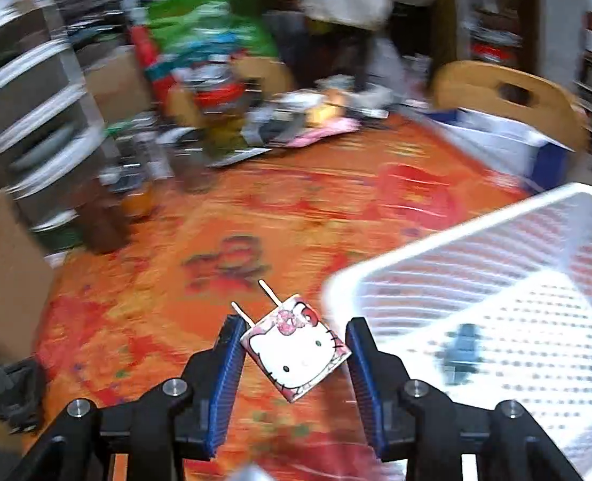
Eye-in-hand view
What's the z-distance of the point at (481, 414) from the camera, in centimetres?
7cm

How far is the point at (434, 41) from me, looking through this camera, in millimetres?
927mm

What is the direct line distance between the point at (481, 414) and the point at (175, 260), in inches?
19in

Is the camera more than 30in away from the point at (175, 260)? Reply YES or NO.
NO

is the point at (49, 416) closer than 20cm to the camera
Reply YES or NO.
NO

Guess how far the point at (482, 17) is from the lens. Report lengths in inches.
60in

